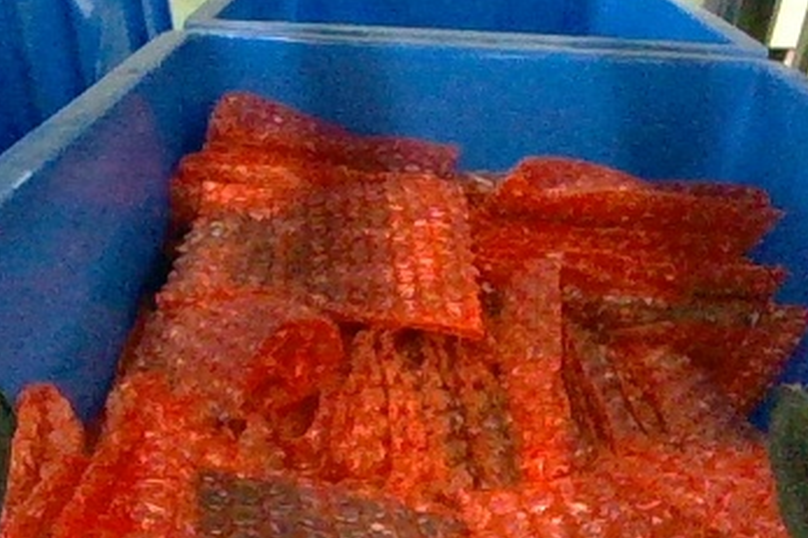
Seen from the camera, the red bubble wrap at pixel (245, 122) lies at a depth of 524 mm.
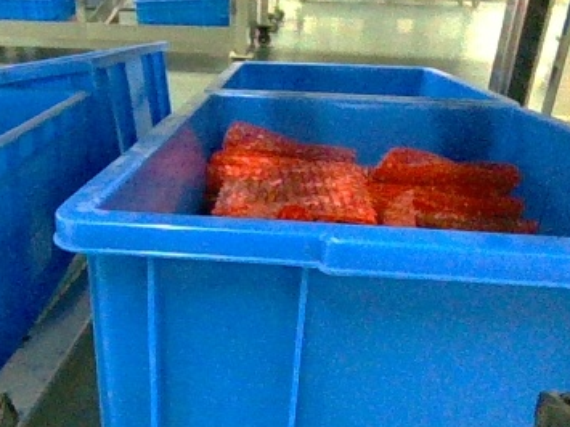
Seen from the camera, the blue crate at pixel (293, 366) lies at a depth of 299 mm.
